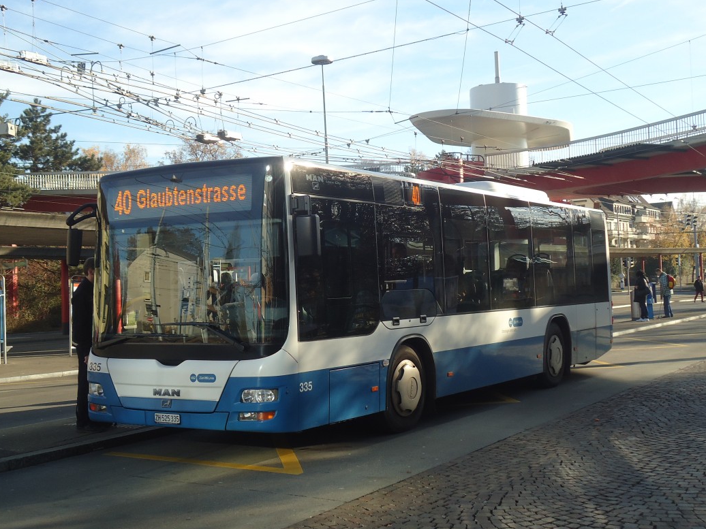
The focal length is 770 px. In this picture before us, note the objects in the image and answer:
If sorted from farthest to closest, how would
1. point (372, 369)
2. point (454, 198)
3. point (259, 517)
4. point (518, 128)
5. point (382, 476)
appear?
point (518, 128) > point (454, 198) > point (372, 369) > point (382, 476) > point (259, 517)

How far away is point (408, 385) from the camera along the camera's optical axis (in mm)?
8941

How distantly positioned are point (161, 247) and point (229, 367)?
4.82 feet

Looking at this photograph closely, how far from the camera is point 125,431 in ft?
29.2

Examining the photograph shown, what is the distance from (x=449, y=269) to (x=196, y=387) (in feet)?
12.5

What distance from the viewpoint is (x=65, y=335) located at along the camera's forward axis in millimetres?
39839

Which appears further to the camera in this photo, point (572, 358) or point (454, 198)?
point (572, 358)

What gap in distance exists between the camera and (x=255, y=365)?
7.19 m

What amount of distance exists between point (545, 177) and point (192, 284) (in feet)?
117

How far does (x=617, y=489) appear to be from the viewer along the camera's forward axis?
6191 millimetres

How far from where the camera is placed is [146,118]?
1738 centimetres

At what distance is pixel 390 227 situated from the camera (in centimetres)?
886

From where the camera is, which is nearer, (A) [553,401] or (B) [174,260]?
(B) [174,260]

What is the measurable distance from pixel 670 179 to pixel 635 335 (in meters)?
20.3

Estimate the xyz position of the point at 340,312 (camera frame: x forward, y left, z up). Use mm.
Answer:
(7944, 130, -493)

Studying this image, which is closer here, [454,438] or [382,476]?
[382,476]

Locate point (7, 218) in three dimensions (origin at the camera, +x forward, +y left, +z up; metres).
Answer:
(22.64, 10.18, 1.37)

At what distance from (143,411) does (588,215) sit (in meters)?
9.39

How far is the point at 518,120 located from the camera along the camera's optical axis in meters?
45.2

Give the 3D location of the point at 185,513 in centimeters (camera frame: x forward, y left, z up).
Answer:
(589, 128, -190)

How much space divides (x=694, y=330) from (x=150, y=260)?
822 inches

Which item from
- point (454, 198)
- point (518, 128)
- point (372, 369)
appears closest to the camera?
point (372, 369)

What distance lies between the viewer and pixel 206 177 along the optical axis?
7753 millimetres
